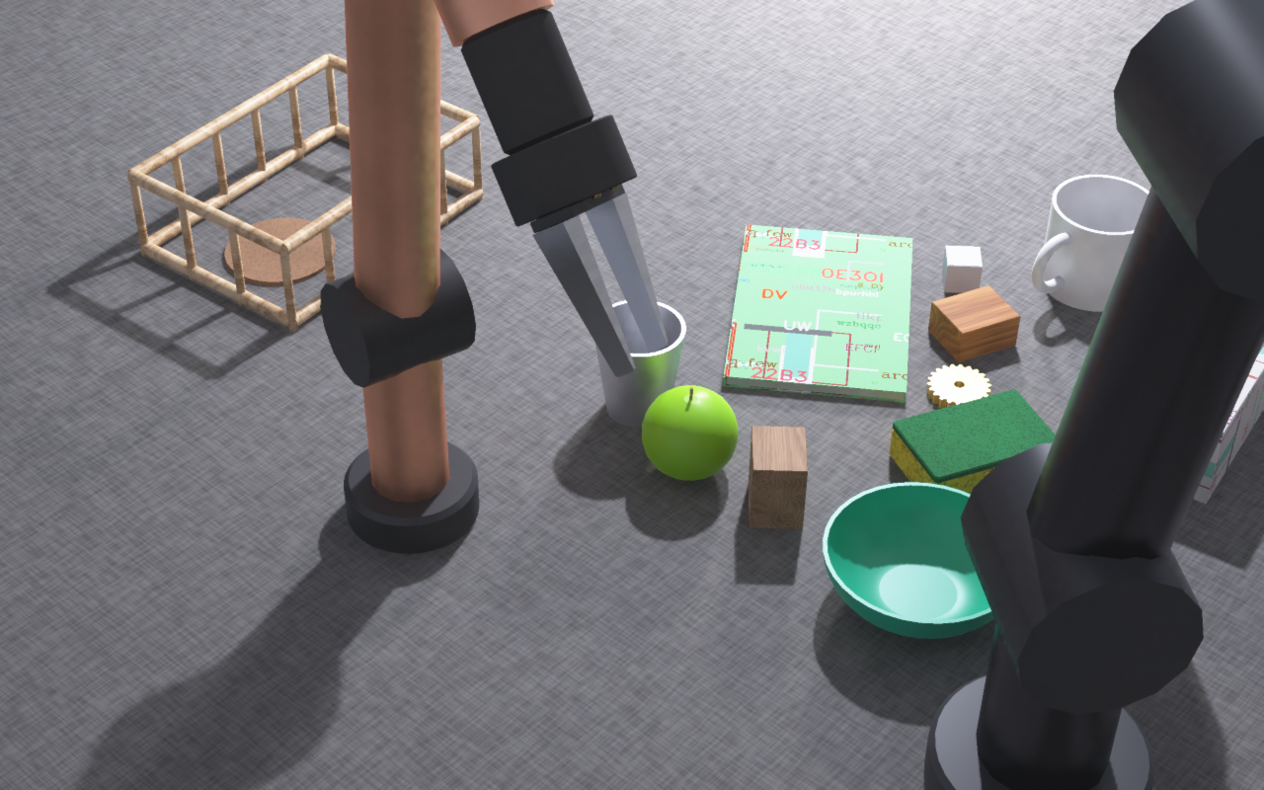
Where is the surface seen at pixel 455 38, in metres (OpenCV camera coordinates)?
(-0.090, -0.183, 1.041)

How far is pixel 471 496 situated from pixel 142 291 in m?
0.407

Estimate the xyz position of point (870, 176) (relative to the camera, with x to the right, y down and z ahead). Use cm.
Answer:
(21.6, -19.8, 183.8)

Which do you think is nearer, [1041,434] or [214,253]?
[1041,434]

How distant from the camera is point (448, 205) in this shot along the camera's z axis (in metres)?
1.773

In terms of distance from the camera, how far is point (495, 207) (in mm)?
1794

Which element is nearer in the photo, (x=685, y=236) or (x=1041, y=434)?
(x=1041, y=434)

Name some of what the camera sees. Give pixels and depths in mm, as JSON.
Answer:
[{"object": "mug", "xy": [1083, 252], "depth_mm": 1654}, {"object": "sponge", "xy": [966, 439], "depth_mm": 1510}]

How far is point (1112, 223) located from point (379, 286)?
0.704 meters

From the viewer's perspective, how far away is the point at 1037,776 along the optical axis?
123.6 centimetres

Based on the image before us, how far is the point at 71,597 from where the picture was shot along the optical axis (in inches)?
55.92

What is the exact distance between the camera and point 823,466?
1.534 m

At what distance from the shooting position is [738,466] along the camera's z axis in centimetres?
153.3

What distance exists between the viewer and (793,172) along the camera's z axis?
72.53 inches

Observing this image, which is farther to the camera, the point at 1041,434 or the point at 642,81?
the point at 642,81

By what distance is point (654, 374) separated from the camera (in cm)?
152.6

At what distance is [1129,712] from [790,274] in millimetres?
513

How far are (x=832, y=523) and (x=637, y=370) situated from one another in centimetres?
19.9
